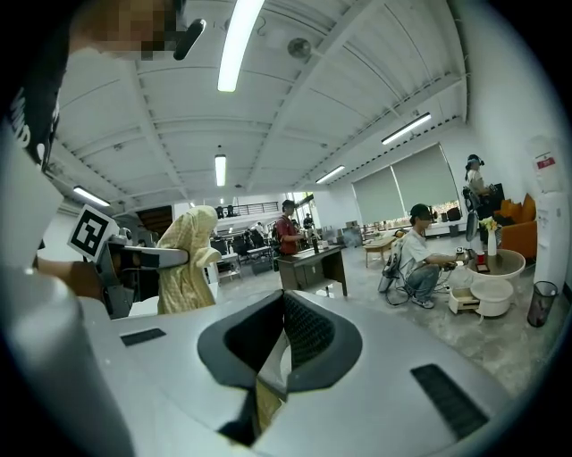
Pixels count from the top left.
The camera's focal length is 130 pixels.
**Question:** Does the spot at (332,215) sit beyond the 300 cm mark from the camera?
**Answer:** Yes.

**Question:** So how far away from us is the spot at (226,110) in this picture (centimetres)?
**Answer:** 142.3 cm.

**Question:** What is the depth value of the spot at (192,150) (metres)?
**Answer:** 1.971 m.

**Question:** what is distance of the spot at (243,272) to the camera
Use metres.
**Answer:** 4.296 m.

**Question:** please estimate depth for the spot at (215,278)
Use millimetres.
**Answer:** 3467 mm.

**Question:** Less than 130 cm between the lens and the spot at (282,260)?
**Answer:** No.

